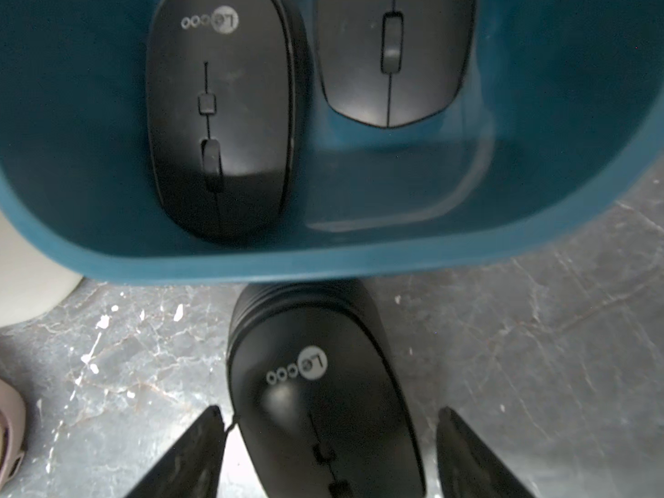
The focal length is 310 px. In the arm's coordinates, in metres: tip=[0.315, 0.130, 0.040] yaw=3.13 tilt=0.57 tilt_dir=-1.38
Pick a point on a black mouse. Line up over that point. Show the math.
Black mouse: at (314, 375)
Where the gripper would land: (335, 421)
Offset right in the image ≈ -0.006 m
Offset up in the image ≈ 0.015 m
Image right, in the arm's axes = (cos(yaw), sin(yaw)) = (cos(3.13), sin(3.13)) = (-1.000, 0.012)
Image up, in the arm's axes = (-sin(yaw), cos(yaw)) = (-0.012, -1.000)
Move = offset right × image right + offset up × image up = -0.006 × (-1.000, 0.012) + 0.015 × (-0.012, -1.000) = (0.006, -0.015) m
Goal = tip + move = (0.315, 0.130) + (0.006, -0.015) = (0.321, 0.115) m
Length of the move = √(0.006² + (-0.015)²) = 0.016 m
Lined up already (within 0.02 m)? 0.016 < 0.02, so yes
